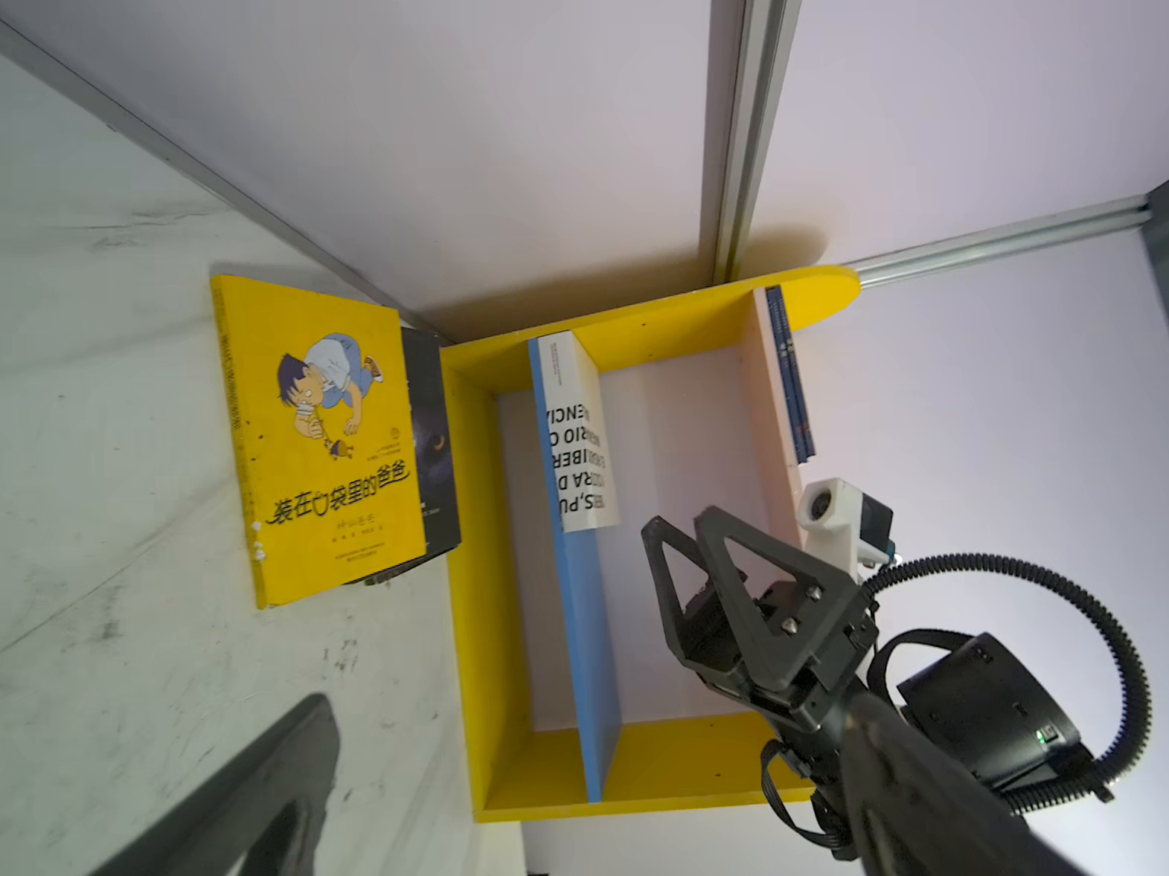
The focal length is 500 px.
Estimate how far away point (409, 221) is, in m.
0.479
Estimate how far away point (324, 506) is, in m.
0.375
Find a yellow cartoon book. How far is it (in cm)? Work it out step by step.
Pixel: (312, 351)
Opposite edges: (234, 442), (410, 419)
Apparent size = √((410 − 234)² + (442 − 419)²) = 177 px
Real size ≈ 14.2 cm
Depth = focal length × real size ÷ apparent size = 500 × 14.2 ÷ 177 = 40.1 cm
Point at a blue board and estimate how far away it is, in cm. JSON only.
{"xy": [574, 546], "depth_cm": 62.6}
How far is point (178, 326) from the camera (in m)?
0.309
